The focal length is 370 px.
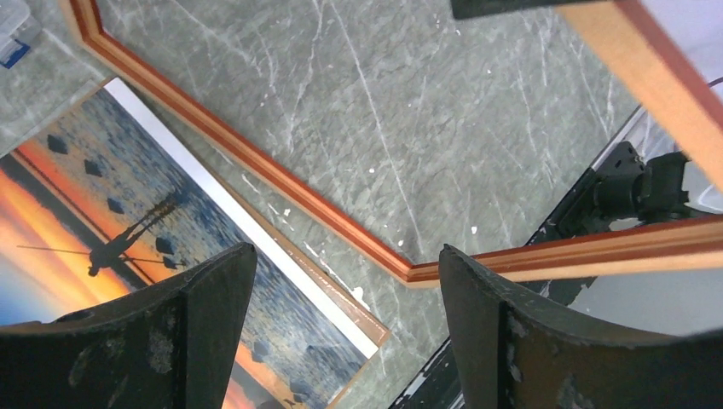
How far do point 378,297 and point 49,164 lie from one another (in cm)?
35.8

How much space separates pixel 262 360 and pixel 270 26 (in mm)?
368

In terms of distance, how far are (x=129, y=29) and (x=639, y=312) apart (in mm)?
782

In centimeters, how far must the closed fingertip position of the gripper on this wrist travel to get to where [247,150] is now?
27.3

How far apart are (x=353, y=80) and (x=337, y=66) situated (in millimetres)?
24

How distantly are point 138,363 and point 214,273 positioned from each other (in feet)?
0.124

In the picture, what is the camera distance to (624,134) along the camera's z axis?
1.905ft

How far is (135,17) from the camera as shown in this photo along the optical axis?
0.367 meters

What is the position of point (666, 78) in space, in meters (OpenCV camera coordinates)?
(0.114, -0.048, 0.136)

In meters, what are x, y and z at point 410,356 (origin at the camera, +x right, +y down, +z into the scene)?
(0.061, 0.184, 0.450)

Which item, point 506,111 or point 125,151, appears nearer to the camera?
point 125,151

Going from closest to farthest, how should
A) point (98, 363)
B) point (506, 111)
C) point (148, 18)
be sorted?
point (98, 363) → point (148, 18) → point (506, 111)

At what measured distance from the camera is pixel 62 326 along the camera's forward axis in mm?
67

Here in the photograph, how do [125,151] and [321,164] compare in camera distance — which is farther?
[321,164]

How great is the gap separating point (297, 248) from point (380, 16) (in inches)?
11.85

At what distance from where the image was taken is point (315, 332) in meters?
0.413

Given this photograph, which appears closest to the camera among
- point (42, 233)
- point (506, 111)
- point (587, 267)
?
point (587, 267)

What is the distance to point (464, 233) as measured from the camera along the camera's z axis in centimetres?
48.0

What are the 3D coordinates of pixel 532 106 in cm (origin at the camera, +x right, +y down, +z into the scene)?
(24.6, -14.3, 52.4)

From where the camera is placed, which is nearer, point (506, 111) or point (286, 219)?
point (286, 219)

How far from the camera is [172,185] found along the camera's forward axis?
36.9 centimetres

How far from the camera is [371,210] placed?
441mm

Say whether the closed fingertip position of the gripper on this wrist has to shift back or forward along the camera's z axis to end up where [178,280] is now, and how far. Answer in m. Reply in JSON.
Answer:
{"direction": "back", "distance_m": 0.049}

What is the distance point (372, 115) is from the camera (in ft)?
1.460

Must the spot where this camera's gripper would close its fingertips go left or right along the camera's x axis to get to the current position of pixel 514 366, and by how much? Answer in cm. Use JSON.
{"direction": "right", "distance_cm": 3.9}

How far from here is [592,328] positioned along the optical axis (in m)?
0.068

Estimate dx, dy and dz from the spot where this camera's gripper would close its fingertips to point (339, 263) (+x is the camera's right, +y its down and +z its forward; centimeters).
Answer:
(-1.8, 4.8, 27.7)
